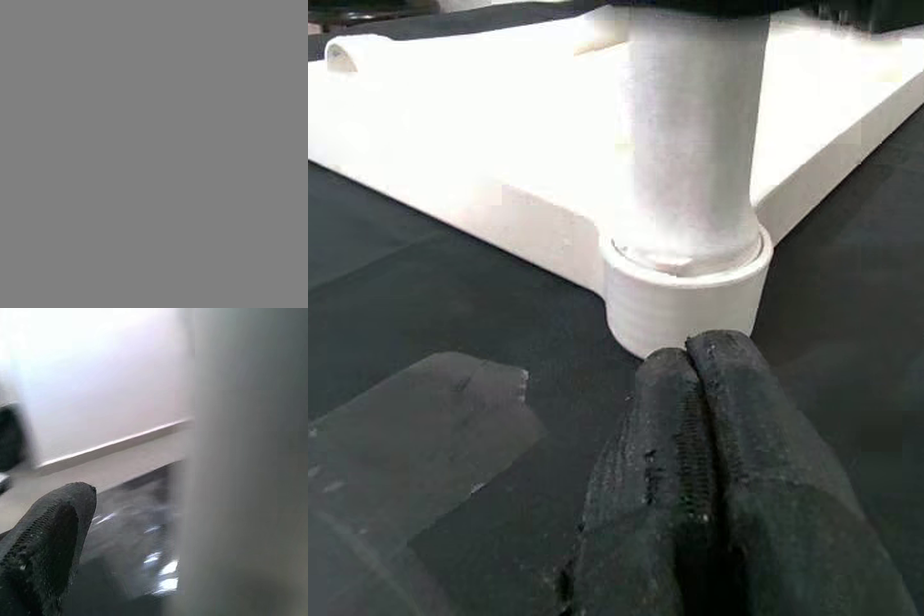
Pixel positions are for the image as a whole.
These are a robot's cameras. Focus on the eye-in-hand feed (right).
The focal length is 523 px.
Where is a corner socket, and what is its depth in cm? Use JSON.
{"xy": [684, 290], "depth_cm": 13.4}
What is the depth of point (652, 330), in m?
0.14
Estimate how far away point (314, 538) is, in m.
0.11
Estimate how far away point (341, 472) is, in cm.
12.8
